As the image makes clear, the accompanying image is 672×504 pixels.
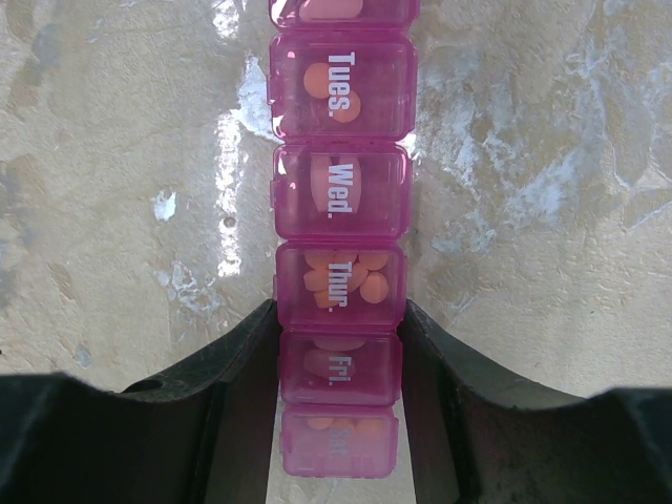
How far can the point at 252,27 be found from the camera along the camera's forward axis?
12.8 cm

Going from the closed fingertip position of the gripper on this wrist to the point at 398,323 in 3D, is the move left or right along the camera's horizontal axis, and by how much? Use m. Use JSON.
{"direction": "right", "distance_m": 0.018}

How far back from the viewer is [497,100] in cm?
13.3

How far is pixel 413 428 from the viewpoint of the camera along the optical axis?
4.72 inches

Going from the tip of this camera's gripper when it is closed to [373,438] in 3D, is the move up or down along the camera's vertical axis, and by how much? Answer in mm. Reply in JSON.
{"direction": "down", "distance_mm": 43}

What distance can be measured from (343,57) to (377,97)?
0.014 m

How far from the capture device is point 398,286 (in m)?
0.127

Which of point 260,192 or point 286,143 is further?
point 260,192

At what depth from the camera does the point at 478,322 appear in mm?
153

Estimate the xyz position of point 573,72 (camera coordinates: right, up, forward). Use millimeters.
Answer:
(74, 59, 131)

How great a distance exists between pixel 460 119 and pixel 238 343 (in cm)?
9.8

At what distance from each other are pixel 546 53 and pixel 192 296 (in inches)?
5.71

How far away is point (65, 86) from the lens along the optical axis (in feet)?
0.435

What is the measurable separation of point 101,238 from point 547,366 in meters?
0.172

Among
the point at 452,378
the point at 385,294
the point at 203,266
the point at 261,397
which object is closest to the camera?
the point at 452,378

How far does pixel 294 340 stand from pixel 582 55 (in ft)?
0.420

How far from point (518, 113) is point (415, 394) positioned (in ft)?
0.311

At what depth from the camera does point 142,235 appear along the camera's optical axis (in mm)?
145

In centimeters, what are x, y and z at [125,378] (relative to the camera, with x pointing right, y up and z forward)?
(-8.5, -4.7, 16.0)

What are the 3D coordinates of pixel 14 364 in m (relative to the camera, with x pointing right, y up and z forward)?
(-0.128, -0.041, 0.159)

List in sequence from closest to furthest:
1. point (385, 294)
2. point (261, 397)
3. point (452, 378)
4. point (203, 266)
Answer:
point (452, 378) < point (261, 397) < point (385, 294) < point (203, 266)

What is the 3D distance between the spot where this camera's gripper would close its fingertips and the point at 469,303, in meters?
0.047

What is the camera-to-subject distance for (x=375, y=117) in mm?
113

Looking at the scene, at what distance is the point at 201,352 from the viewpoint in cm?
9.5

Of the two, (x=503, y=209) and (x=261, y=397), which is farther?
(x=503, y=209)

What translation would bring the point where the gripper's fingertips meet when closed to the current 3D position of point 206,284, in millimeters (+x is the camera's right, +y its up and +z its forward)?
(-49, 9, 0)
